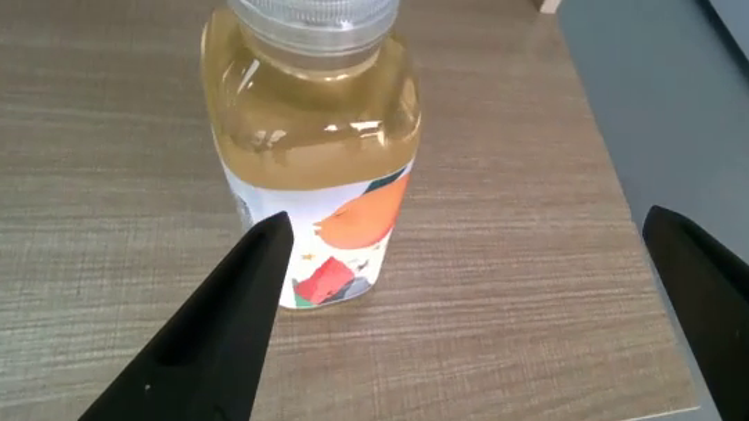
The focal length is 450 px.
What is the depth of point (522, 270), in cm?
27.7
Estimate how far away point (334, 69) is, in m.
0.108
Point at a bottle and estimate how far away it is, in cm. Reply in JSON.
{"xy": [314, 153], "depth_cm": 11.9}
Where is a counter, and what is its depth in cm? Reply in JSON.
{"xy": [514, 319], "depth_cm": 26.2}
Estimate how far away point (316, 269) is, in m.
0.180
